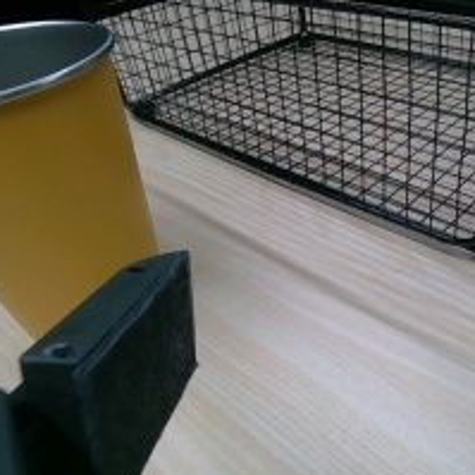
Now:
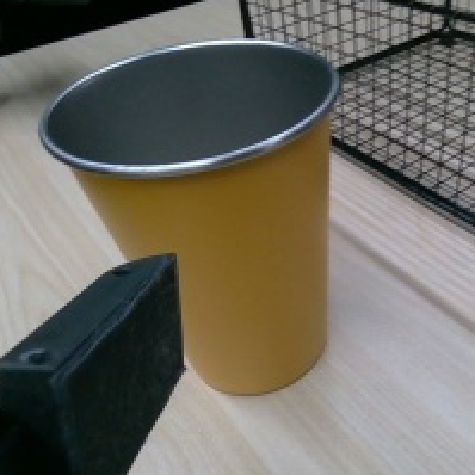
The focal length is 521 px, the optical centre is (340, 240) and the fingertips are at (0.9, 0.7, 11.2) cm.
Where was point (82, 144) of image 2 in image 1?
out of view
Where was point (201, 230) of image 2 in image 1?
out of view
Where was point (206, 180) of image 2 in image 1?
out of view
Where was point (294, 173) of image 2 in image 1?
[83, 118]
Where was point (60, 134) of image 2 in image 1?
out of view
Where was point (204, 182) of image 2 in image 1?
out of view
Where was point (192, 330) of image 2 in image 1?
[20, 296]
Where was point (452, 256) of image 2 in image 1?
[291, 218]
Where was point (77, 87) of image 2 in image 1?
out of view
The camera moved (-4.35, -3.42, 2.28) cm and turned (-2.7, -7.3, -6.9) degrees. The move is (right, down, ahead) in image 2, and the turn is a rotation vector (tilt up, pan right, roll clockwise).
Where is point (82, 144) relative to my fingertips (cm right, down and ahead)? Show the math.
Match in image 1: out of view, so can't triangulate
Estimated depth ≈ 15.9 cm
Right of the camera = (x - centre x) × depth / focal length = (82 - 340) × 15.9 / 521 = -7.9 cm
Down from the camera = (y - centre y) × depth / focal length = (144 - 240) × 15.9 / 521 = -2.9 cm
Offset = (right, down, depth) - fingertips = (-7.9, -2.9, 15.9) - (0.9, 0.7, 11.2) = (-8.8, -3.6, 4.7) cm
Is that point where the fingertips would close? no
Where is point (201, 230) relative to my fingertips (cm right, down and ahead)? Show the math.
Match in image 1: out of view, so can't triangulate
Estimated depth ≈ 13.5 cm
Right of the camera = (x - centre x) × depth / focal length = (201 - 340) × 13.5 / 521 = -3.6 cm
Down from the camera = (y - centre y) × depth / focal length = (230 - 240) × 13.5 / 521 = -0.3 cm
Offset = (right, down, depth) - fingertips = (-3.6, -0.3, 13.5) - (0.9, 0.7, 11.2) = (-4.5, -1.0, 2.3) cm
Is that point where the fingertips would close? no
